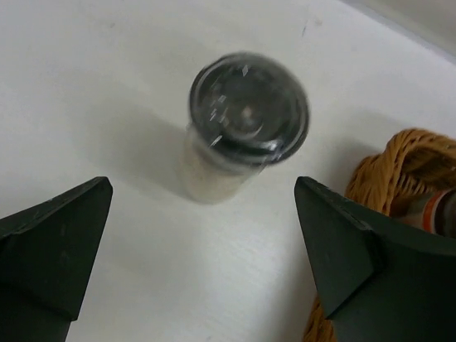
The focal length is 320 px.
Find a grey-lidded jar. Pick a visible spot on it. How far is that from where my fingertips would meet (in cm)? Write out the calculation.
Where the fingertips would meet: at (201, 184), depth ≈ 14.9 cm
Grey-lidded jar: at (248, 104), depth ≈ 16.0 cm
Forward = object depth - fingertip depth = 16.0 - 14.9 = 1.1 cm
Right of the fingertips ≈ 2.3 cm
Down from the fingertips ≈ -3.8 cm
Straight-line distance = sqrt(forward^2 + right^2 + down^2) = sqrt(1.1^2 + 2.3^2 + (-3.8)^2) = 4.6 cm
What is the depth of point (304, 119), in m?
0.165
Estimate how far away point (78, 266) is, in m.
0.115
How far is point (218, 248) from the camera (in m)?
0.265
